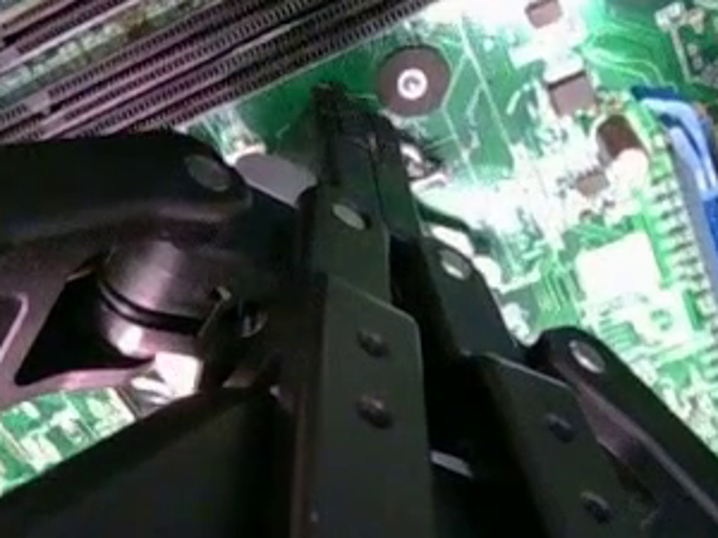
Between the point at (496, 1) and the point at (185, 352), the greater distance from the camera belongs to the point at (496, 1).
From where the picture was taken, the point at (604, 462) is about 0.097 m away.
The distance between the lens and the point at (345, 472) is 0.076 m.
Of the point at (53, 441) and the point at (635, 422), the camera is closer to the point at (635, 422).
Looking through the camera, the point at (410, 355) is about 0.096 m away.
